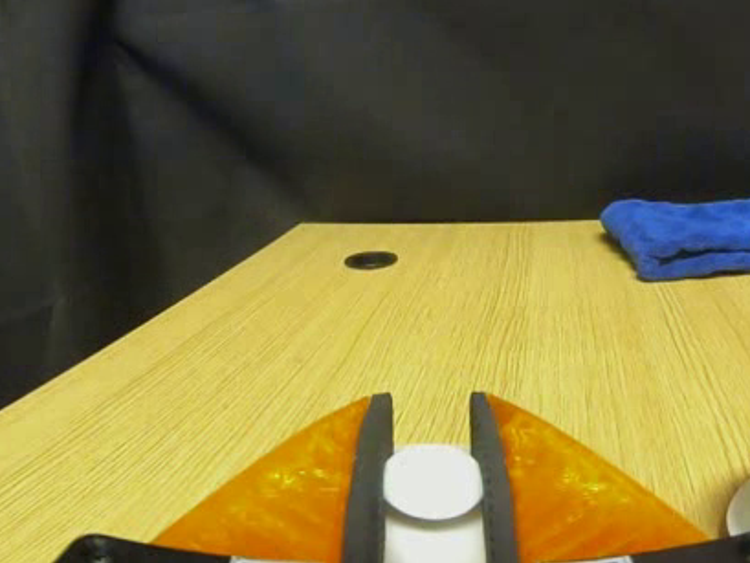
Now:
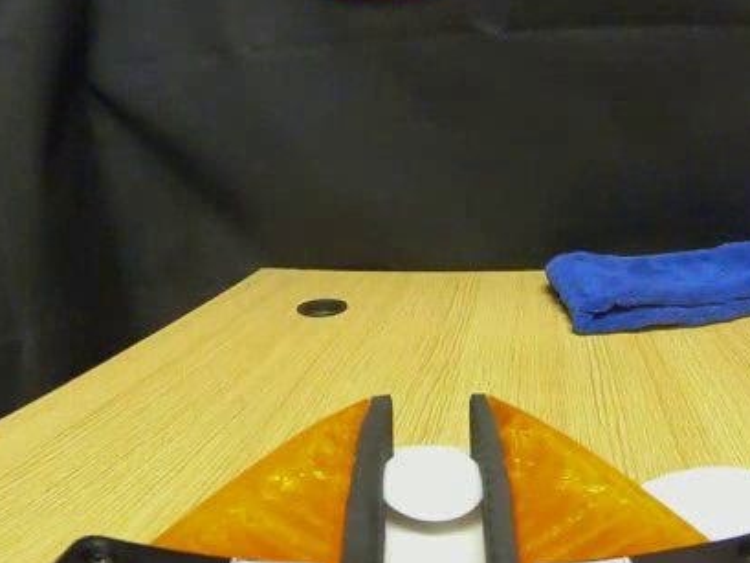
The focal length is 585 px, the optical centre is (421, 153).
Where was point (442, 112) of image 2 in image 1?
[493, 58]
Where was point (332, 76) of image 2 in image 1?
[377, 22]
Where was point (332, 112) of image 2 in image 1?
[378, 60]
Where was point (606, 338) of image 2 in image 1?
[673, 284]
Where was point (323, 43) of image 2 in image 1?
out of view
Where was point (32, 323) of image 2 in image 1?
[63, 287]
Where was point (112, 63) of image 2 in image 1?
[142, 13]
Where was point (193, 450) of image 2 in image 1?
[254, 411]
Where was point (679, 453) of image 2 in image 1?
out of view
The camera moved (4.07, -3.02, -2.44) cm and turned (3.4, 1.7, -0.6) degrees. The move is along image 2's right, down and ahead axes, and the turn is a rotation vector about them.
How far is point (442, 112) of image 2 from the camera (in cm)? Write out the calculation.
Same point in image 1: (493, 58)
Lens distortion: too large to triangulate
Depth: about 71.9 cm
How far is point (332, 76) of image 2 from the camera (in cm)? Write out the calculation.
Same point in image 1: (377, 22)
Lens distortion: too large to triangulate
Depth: about 74.5 cm
